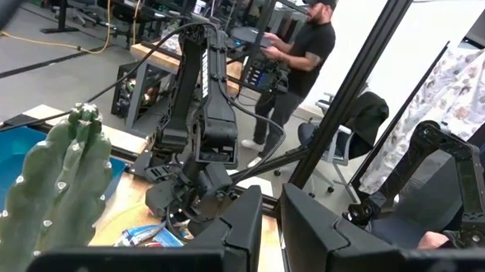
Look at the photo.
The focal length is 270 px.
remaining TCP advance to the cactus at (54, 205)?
About 2.6 in, forward only.
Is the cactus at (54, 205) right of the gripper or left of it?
Left, as far as I can tell.
